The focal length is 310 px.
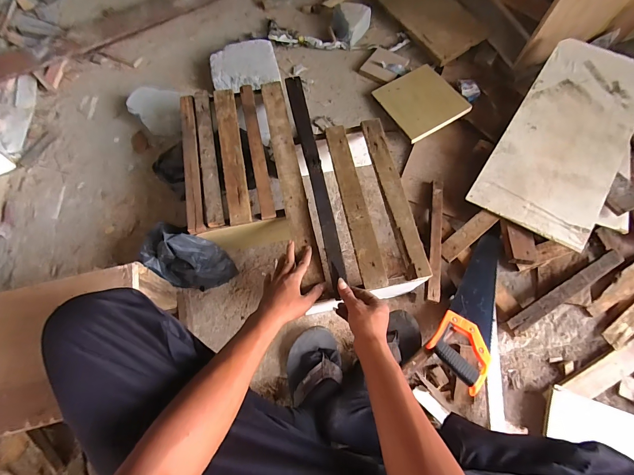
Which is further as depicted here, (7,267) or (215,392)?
(7,267)

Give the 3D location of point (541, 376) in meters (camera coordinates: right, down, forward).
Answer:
(0.508, 0.314, 0.709)

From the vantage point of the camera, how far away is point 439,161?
869mm

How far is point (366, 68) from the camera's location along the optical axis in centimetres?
100.2

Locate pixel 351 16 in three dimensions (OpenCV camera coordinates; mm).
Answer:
(113, -719, 1019)

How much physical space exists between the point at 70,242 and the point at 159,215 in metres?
0.224

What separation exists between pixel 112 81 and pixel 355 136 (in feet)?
2.723

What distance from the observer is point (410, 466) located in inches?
13.50

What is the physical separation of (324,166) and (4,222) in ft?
2.754

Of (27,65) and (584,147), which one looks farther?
(27,65)

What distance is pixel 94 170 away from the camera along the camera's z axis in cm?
87.0

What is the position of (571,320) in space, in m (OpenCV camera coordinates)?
(0.590, 0.194, 0.728)

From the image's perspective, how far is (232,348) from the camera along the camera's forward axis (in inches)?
16.60

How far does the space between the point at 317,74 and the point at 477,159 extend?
575 mm

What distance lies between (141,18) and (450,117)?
1070mm

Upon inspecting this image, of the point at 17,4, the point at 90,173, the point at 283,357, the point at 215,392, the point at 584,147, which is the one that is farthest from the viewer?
the point at 17,4

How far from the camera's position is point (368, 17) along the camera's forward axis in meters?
1.059

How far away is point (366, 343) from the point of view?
465mm

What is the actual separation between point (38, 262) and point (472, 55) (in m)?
1.363

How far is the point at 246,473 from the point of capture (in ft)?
1.235

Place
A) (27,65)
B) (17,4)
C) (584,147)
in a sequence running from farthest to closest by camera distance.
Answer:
(17,4), (27,65), (584,147)

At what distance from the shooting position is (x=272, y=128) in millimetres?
734
